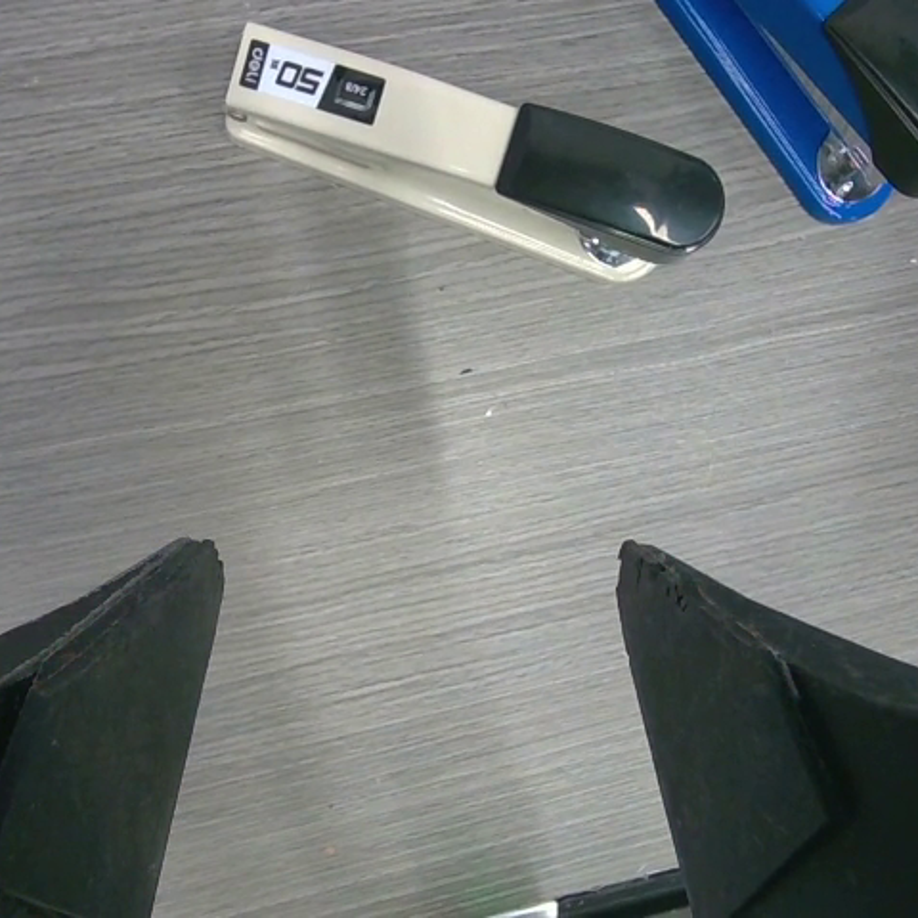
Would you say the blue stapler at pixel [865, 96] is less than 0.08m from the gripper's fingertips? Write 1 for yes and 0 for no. 0
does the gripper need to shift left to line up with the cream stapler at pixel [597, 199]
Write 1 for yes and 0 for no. 0
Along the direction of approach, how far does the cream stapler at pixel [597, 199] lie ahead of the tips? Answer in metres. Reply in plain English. About 0.105m.
